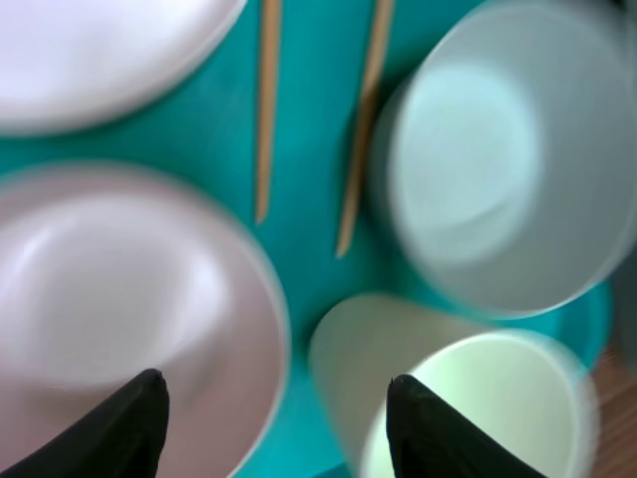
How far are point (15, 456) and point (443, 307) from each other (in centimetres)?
19.5

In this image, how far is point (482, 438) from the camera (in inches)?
2.65

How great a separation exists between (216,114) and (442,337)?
0.12 meters

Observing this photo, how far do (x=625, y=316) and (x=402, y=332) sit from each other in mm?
181

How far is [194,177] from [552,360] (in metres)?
0.14

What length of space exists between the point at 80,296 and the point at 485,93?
196 millimetres

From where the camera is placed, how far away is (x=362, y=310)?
185mm

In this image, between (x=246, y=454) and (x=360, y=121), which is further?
(x=360, y=121)

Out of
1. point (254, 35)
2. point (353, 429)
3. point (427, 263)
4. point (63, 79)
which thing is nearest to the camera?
point (353, 429)

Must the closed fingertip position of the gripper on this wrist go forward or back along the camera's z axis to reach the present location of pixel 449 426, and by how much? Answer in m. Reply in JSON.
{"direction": "back", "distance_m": 0.024}

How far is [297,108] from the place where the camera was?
18.7cm

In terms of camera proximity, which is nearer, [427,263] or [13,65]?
[13,65]

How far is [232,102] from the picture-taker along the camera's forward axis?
0.18 meters

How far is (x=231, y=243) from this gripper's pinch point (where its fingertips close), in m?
0.07

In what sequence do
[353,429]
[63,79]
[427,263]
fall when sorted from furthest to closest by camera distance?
[427,263], [63,79], [353,429]

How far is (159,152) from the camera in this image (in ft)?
0.56

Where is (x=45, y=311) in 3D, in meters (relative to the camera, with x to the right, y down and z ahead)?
(-0.103, 0.027, 0.153)

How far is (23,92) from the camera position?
0.15 metres

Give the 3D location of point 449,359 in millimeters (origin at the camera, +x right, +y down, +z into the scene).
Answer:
(38, 35, 131)

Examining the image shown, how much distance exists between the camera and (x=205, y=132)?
17.6 cm

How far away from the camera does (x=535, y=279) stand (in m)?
0.20

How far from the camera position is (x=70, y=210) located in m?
0.15

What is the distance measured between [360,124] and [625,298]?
0.593 feet

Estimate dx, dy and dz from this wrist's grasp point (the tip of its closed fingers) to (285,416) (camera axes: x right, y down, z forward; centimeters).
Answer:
(-0.6, 5.1, 11.1)

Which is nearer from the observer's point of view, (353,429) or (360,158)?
(353,429)

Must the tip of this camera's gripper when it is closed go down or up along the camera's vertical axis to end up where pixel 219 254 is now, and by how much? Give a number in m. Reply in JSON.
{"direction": "up", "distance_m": 0.028}

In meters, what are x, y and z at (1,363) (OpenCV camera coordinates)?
(-0.116, 0.046, 0.147)
